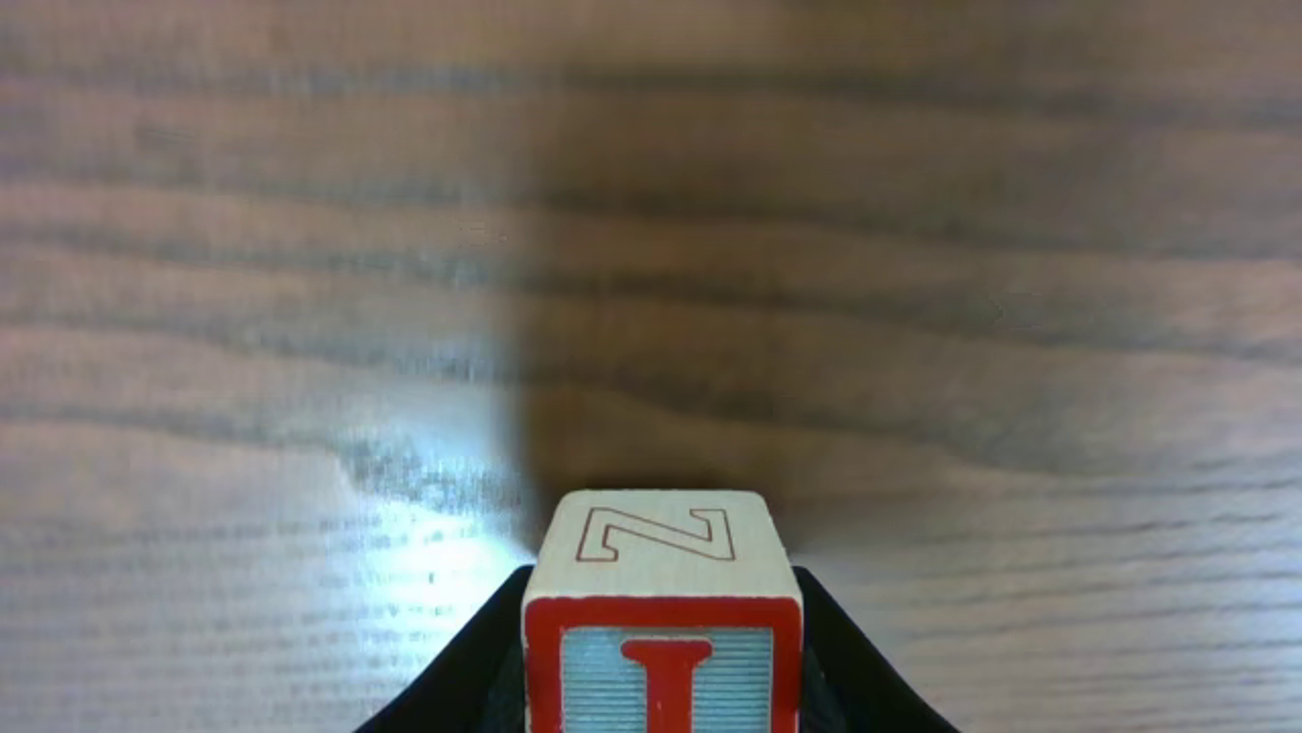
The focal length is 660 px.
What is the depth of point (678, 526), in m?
0.084
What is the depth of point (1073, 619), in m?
0.108
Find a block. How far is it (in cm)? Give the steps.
Pixel: (662, 613)
Edge pixels: (523, 611), (802, 611)
Span in the image = 802 - 523 = 279 px
Real span ≈ 2.9 cm
Distance from the camera = focal length * real span / span in the image = 660 * 2.9 / 279 = 6.9 cm
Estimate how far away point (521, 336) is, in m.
0.096
